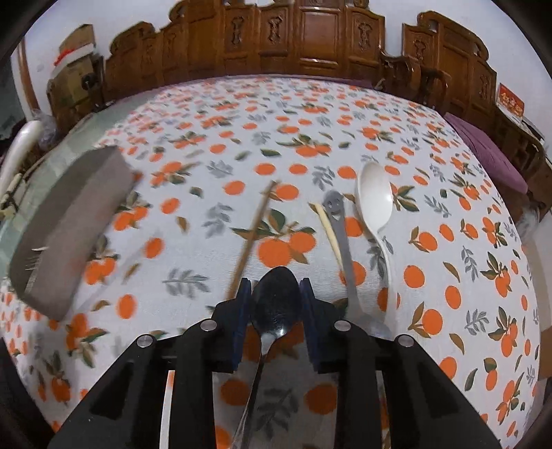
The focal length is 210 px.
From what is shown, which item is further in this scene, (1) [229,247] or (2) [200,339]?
(1) [229,247]

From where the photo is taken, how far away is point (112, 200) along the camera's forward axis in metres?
0.184

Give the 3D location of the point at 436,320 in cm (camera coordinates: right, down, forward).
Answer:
(12.3, 6.6, 11.7)

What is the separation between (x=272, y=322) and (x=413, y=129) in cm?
39.9

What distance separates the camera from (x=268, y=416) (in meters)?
0.091

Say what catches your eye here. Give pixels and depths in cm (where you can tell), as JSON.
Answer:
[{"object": "white spoon", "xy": [374, 203], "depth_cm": 16.3}, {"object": "dark metal spoon", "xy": [276, 304], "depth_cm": 10.5}, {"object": "brown chopstick", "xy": [255, 227], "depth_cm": 17.3}, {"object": "purple cushion", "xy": [489, 155]}, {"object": "pale chopstick", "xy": [329, 231], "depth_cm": 16.8}, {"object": "table", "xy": [310, 138], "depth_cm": 25.6}]

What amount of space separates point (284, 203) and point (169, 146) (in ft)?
0.676

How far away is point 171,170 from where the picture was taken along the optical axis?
0.749 feet

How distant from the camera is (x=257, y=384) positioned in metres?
0.103

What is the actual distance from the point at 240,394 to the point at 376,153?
0.285 metres

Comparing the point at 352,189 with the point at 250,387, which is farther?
the point at 352,189

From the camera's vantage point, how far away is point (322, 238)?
0.541 feet

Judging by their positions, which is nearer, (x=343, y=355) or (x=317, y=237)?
(x=343, y=355)

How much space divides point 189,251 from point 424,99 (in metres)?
0.886

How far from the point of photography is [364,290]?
0.138 m

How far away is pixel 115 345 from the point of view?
0.112m

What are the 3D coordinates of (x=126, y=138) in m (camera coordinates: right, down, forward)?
(-0.295, -0.187, 0.315)

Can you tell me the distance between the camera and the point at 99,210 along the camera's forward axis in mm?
167
